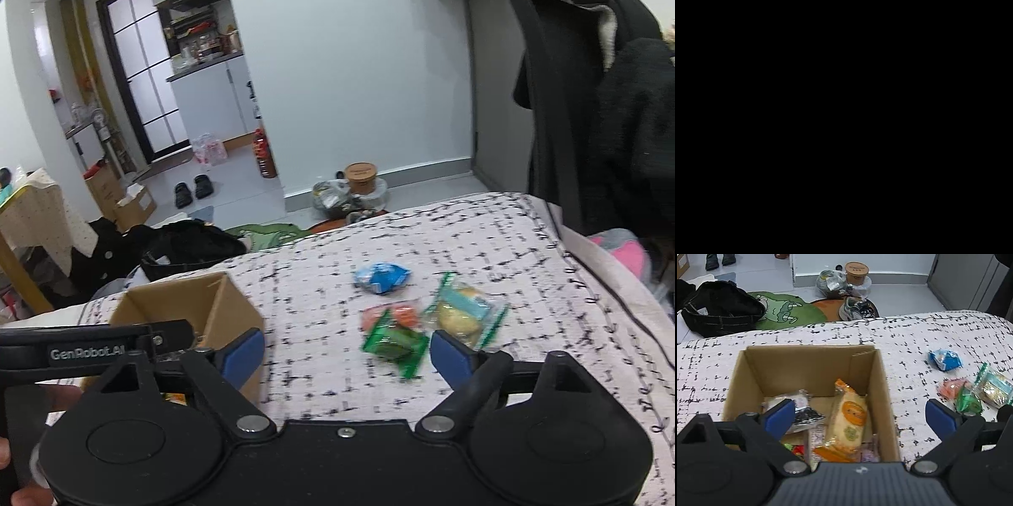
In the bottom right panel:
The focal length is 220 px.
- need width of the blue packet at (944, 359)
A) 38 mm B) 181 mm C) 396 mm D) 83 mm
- A
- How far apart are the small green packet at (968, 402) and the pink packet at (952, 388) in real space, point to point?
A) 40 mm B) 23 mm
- A
